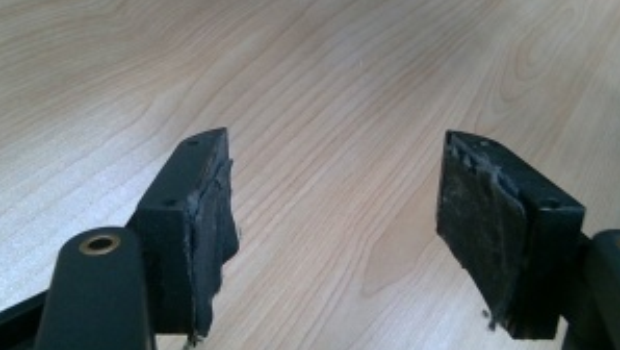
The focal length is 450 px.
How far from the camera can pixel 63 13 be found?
19.8cm

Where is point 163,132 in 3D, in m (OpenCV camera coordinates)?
(-0.065, -0.019, 0.197)

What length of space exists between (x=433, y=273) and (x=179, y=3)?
0.188m

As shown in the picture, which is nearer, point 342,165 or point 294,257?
point 294,257

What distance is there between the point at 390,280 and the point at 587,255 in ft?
0.487

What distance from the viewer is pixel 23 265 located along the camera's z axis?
0.158 metres

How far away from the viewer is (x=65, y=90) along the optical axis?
0.611 ft

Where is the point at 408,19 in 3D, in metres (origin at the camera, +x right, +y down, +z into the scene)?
(0.064, -0.101, 0.294)

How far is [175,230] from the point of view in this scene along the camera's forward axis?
0.072 metres

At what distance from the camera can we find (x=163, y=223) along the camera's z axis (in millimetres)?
71

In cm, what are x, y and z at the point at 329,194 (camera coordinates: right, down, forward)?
(0.9, 0.9, 22.1)

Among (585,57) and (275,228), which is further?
(585,57)

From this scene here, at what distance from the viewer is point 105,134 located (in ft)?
0.611

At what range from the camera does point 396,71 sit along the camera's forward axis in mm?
271

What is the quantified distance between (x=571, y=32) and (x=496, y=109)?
0.139 m

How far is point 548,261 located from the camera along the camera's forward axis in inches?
3.02

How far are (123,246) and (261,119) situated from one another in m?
0.156

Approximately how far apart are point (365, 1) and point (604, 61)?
225 mm

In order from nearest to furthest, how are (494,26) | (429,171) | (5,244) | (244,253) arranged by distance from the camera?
(5,244) → (244,253) → (429,171) → (494,26)

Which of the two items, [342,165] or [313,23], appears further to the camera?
[313,23]

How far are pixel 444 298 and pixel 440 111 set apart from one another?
0.361ft

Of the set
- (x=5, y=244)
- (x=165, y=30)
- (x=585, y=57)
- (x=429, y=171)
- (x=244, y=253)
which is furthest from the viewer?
(x=585, y=57)

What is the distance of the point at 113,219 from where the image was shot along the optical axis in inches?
6.93
